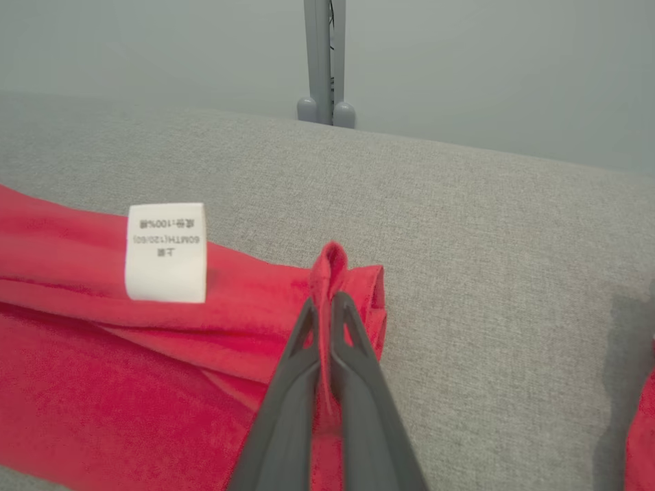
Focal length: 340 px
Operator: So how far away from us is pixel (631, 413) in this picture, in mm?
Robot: 141 millimetres
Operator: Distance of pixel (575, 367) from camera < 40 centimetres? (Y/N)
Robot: Y
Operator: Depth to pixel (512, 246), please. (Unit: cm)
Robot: 21.0 centimetres
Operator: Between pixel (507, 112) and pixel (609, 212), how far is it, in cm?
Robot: 36.3 centimetres
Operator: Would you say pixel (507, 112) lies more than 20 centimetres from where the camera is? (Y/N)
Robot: Y
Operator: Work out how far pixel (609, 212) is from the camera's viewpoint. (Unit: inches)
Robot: 9.3 inches
